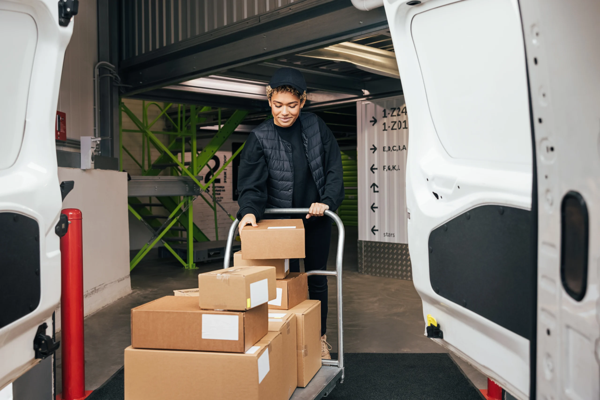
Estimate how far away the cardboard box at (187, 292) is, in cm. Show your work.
Edge pixels: (174, 294), (199, 292)
Physical size ≈ 12.2 cm
Size in pixels = √((199 - 174)² + (294 - 292)²) = 25 px
Focal length ≈ 470 px
Depth = focal length × physical size / size in pixels = 470 × 12.2 / 25 = 229.4 cm
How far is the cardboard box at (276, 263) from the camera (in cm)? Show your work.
Edge pixels: (233, 260), (289, 269)
Physical size ≈ 27.5 cm
Size in pixels = √((289 - 233)² + (269 - 260)²) = 57 px
Depth = focal length × physical size / size in pixels = 470 × 27.5 / 57 = 226.8 cm
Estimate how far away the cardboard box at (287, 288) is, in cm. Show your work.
Edge pixels: (268, 308), (306, 273)
Physical size ≈ 25.2 cm
Size in pixels = √((306 - 268)² + (308 - 273)²) = 52 px
Depth = focal length × physical size / size in pixels = 470 × 25.2 / 52 = 227.8 cm
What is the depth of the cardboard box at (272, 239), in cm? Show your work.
Edge pixels: (240, 239), (304, 237)
Physical size ≈ 29.1 cm
Size in pixels = √((304 - 240)² + (239 - 237)²) = 64 px
Depth = focal length × physical size / size in pixels = 470 × 29.1 / 64 = 213.7 cm
